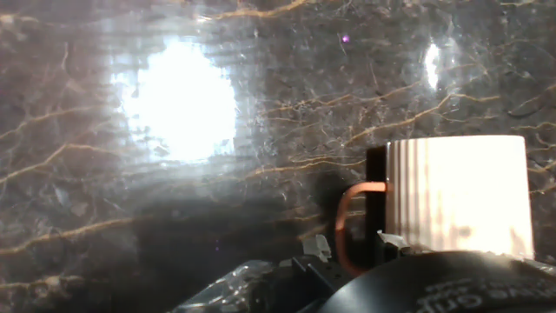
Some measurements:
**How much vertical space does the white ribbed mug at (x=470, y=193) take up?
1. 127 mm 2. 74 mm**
2

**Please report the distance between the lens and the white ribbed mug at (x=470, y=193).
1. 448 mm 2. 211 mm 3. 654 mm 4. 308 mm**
2

